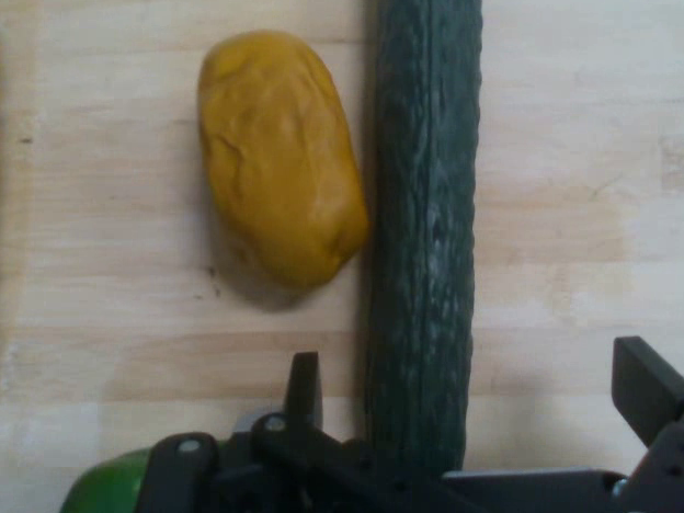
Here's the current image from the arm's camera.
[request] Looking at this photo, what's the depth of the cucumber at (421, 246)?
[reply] 21.6 centimetres
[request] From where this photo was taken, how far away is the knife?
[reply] I'd need a view that shows the knife, and this one doesn't.
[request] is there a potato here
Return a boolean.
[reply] true
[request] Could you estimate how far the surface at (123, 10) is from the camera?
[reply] 28.0 centimetres
